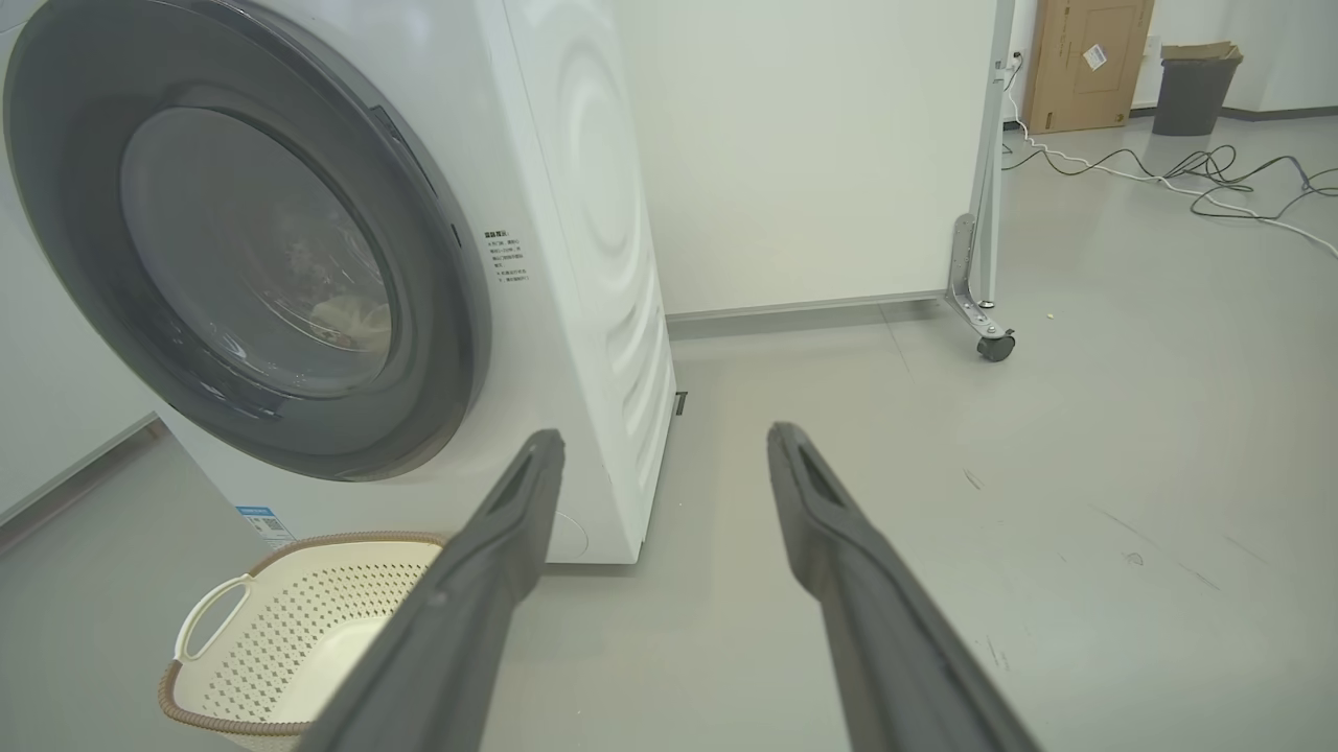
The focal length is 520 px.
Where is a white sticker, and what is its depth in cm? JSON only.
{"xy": [504, 247], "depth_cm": 45.5}
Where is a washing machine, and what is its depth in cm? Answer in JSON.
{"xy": [397, 137], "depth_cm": 39.9}
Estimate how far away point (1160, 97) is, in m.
2.31
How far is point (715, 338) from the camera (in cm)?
125.2
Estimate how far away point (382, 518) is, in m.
0.70
